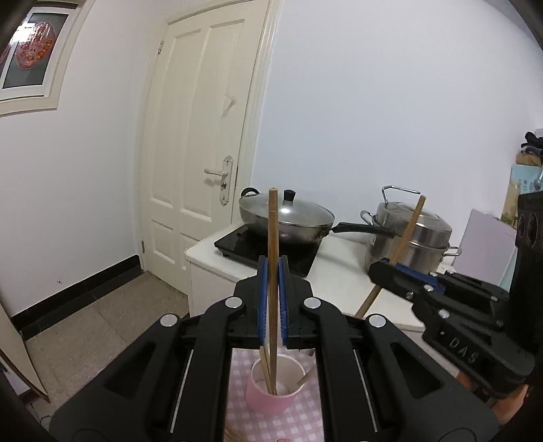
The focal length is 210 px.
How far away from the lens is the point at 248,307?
0.264 feet

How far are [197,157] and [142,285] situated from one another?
1.095m

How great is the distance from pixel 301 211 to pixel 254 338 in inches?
25.09

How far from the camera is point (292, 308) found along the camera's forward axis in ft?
0.257

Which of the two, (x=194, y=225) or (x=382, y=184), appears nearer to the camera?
(x=382, y=184)

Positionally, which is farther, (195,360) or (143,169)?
(143,169)

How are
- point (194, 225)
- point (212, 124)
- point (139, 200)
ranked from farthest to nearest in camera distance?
point (139, 200), point (194, 225), point (212, 124)

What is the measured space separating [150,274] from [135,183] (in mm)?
757

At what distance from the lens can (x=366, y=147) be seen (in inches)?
30.85

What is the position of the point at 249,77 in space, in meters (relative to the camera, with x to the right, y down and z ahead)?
(-0.116, -0.643, 0.879)

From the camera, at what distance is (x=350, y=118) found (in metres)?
0.779

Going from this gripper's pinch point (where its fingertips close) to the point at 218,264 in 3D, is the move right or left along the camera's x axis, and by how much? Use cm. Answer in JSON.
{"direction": "left", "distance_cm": 15.1}

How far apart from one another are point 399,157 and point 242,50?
3.031ft

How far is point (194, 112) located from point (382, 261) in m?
1.188

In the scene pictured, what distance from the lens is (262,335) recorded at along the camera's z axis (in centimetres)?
6.8

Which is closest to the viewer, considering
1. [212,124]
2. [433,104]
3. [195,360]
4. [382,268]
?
[195,360]

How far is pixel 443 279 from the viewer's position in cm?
11.2

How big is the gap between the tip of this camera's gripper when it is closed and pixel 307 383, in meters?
0.354

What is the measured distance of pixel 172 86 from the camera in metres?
1.049

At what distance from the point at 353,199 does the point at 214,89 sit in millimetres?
891

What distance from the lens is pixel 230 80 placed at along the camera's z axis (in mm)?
918

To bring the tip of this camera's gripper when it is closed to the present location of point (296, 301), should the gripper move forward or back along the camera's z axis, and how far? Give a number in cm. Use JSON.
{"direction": "back", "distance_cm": 4.8}

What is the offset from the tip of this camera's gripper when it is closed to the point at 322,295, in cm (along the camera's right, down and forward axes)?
(12.6, 18.5, 36.6)

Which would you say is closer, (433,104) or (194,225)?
(433,104)

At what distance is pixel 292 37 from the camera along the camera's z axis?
761mm

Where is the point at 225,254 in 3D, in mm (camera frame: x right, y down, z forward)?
(-140, 132, 599)

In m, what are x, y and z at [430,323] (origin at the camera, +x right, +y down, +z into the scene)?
(0.090, 0.065, 0.081)
